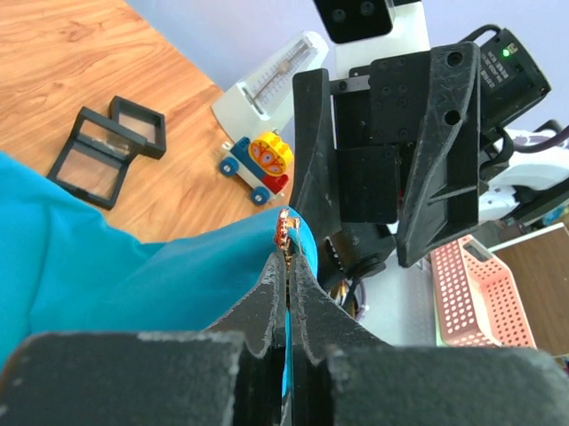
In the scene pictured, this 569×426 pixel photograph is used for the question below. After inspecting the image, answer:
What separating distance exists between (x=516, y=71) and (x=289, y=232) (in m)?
0.212

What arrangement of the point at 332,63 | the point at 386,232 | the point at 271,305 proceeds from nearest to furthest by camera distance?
the point at 271,305, the point at 386,232, the point at 332,63

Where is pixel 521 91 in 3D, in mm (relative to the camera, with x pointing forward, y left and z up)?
(258, -162, 83)

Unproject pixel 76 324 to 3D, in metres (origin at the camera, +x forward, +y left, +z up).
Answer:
(0.335, 0.182, -0.097)

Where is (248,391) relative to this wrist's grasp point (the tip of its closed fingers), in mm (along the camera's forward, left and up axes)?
(-110, 5, 1)

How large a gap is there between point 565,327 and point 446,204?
351.3 cm

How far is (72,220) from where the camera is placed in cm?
38.5

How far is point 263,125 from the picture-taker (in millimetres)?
620

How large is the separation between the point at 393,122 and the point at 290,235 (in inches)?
4.64

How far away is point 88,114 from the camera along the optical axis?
389 mm

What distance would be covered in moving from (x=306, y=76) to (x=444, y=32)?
499 millimetres

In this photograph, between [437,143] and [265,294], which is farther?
[437,143]

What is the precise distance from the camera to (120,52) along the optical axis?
58.1 centimetres

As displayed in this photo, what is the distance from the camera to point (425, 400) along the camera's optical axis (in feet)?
0.102

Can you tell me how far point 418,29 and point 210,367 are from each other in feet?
0.815

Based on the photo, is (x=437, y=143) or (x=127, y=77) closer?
(x=437, y=143)

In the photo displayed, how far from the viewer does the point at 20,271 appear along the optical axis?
336mm

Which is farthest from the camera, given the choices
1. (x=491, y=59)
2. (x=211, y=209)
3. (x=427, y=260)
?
(x=427, y=260)

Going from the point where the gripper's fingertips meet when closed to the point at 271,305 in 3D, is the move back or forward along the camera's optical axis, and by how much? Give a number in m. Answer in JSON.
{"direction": "back", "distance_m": 0.056}

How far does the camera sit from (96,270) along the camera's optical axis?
14.82 inches

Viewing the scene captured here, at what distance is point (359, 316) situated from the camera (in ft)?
1.949

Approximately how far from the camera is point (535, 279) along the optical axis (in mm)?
3218

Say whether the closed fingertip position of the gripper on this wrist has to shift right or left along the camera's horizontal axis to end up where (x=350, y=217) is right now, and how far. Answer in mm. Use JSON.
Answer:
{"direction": "right", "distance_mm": 42}

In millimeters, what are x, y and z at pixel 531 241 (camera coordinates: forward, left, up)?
(3411, -2239, -262)

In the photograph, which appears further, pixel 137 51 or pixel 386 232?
pixel 137 51

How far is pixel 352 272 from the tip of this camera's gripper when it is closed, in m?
0.351

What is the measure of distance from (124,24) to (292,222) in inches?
24.47
